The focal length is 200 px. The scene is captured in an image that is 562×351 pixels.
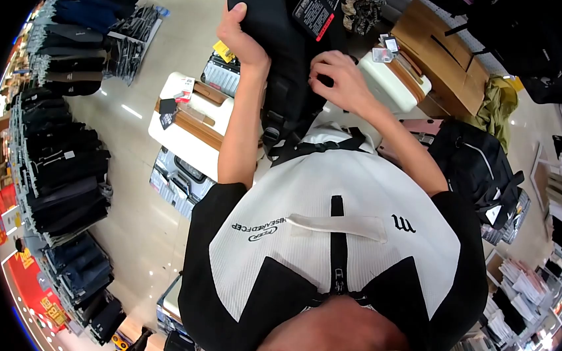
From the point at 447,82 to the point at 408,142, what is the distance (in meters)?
0.932

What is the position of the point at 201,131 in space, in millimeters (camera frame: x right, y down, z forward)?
(-314, -172, 744)

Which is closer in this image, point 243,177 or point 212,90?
point 243,177

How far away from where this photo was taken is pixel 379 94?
927mm

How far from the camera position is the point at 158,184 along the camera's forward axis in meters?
0.985

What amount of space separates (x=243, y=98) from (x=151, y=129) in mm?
800

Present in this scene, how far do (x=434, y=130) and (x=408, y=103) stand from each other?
18.2cm

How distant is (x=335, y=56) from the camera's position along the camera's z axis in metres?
0.301

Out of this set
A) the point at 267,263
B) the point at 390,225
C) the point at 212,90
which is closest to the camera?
the point at 267,263

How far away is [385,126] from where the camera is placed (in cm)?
31.2

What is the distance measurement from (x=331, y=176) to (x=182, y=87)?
740mm

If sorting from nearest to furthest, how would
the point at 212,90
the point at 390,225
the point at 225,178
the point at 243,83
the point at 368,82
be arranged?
the point at 390,225
the point at 243,83
the point at 225,178
the point at 212,90
the point at 368,82

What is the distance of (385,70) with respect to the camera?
77.5 cm

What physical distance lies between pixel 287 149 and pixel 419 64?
2.985ft

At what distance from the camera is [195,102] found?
0.719 meters

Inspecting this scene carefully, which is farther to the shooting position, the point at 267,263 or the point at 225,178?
the point at 225,178

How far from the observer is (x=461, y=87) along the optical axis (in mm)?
732

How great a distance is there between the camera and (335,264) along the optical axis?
0.177 m

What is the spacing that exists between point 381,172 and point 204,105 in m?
0.674

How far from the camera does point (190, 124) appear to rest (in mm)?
738

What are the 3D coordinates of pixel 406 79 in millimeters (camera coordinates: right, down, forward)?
(597, -473, 764)

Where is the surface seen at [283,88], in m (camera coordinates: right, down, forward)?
(0.002, -0.141, 0.307)

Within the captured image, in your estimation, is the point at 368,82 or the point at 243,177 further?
the point at 368,82
